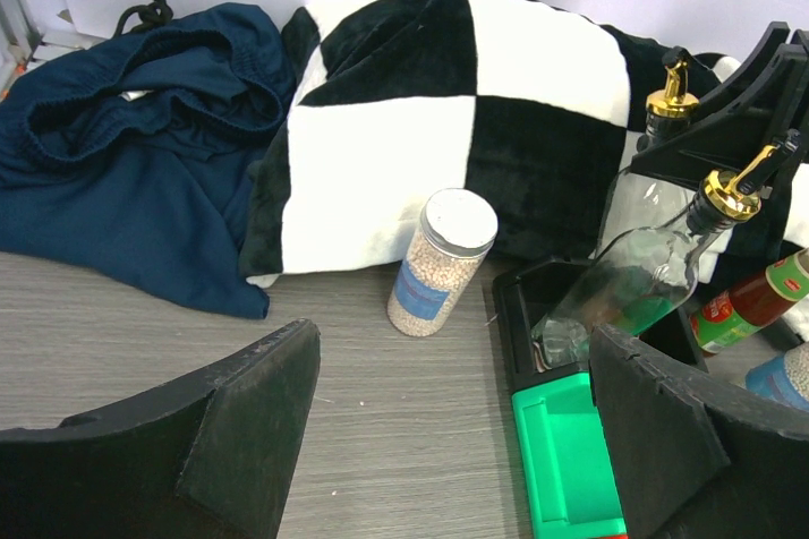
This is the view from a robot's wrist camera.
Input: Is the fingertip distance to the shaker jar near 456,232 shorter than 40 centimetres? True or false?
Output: true
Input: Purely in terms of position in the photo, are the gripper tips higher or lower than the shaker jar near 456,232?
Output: lower
